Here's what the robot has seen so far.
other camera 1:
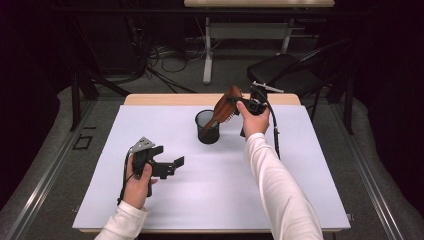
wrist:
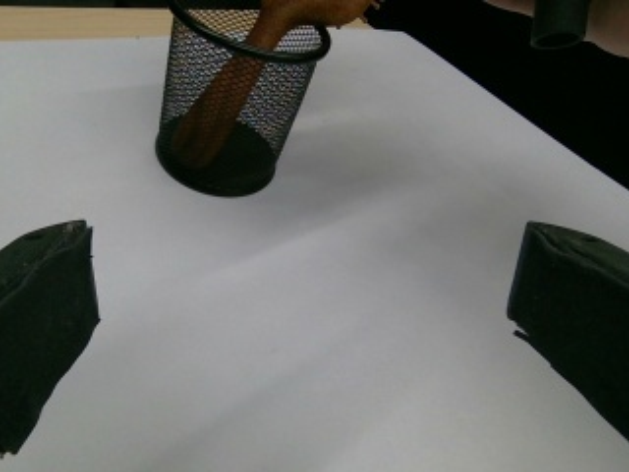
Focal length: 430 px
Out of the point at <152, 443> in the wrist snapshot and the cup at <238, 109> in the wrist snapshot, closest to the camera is the point at <152, 443> in the wrist snapshot.
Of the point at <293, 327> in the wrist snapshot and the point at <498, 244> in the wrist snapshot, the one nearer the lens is the point at <293, 327> in the wrist snapshot.
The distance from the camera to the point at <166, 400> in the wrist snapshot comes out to 176 mm.
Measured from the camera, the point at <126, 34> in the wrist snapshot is 379 mm away.
